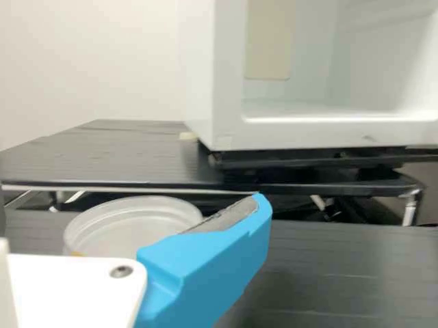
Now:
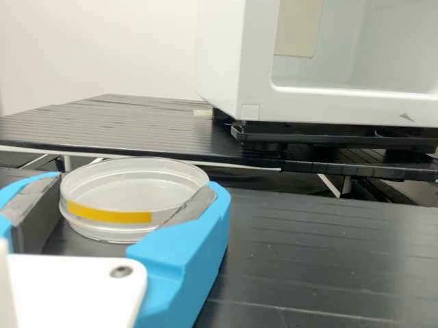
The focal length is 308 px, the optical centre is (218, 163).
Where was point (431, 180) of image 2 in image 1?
[396, 195]
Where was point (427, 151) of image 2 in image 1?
[395, 167]
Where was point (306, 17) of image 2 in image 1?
[281, 45]
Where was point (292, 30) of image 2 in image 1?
[268, 57]
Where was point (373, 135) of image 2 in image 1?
[340, 157]
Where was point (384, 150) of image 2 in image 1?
[356, 169]
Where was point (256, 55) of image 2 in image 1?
[229, 90]
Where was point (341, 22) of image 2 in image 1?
[313, 48]
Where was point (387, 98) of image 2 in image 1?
[350, 122]
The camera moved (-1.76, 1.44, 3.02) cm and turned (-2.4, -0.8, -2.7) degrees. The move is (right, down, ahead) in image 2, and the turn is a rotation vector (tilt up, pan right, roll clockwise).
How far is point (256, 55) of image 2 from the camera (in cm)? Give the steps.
In image 1: (229, 90)
Lens distortion: small
Corrected for the turn = (229, 90) rotated by (2.4, 0.8, 2.7) degrees = (237, 77)
Disparity in y = 77 - 55 = 22 px
Pixels from centre = 77 - 163 = -86 px
Depth = (focal length · move down - pixels from centre · move ahead) / disparity = (308 · 1.44 - (-86) · 3.02) / 22 = (443.52 - (-259.72)) / 22 = 703.24 / 22 = 32.0 cm
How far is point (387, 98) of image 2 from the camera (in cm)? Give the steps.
In image 1: (350, 122)
Lens distortion: small
Corrected for the turn = (350, 122) rotated by (2.4, 0.8, 2.7) degrees = (358, 115)
Disparity in x = 358 - 387 = -29 px
Pixels from centre = 358 - 218 = 140 px
Depth = (focal length · move right - pixels from centre · move ahead) / disparity = (308 · (-1.76) - 140 · 3.02) / (-29) = (-542.08 - 422.8) / (-29) = -964.88 / (-29) = 33.3 cm
